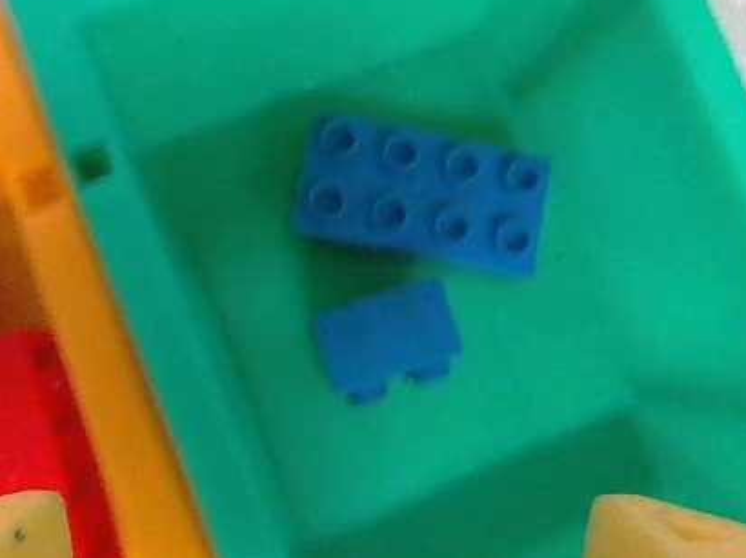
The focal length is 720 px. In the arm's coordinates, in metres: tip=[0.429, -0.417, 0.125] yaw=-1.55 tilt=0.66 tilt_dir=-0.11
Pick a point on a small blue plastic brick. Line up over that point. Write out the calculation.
Small blue plastic brick: at (381, 188)
Going straight down, the gripper lands at: (292, 424)
Error right in the image ≈ 0.020 m
Error up in the image ≈ 0.061 m
Image right, in the arm's axes = (cos(yaw), sin(yaw)) = (cos(-1.55), sin(-1.55)) = (0.021, -1.000)
Image up, in the arm's axes = (-sin(yaw), cos(yaw)) = (1.000, 0.021)
Move = error right × image right + error up × image up = 0.020 × (0.021, -1.000) + 0.061 × (1.000, 0.021) = (0.061, -0.019) m
Target = tip + move = (0.429, -0.417) + (0.061, -0.019) = (0.490, -0.436) m
Distance to move = √(0.061² + (-0.019)²) = 0.064 m
Lined up to begin with (within 0.02 m)? 0.064 ≥ 0.02, so no
